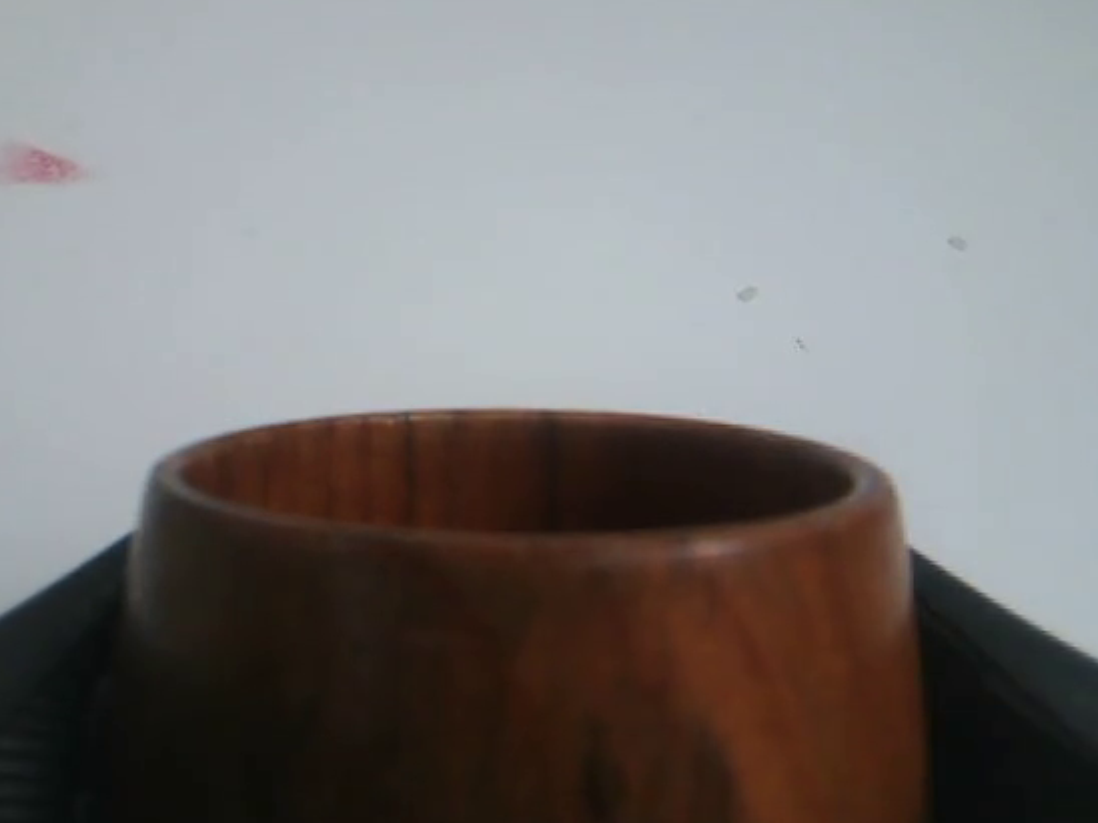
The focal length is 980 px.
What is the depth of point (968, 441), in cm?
20.7
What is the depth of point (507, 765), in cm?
6.6
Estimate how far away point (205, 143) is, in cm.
23.6
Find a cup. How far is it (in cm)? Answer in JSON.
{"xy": [517, 621], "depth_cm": 6.7}
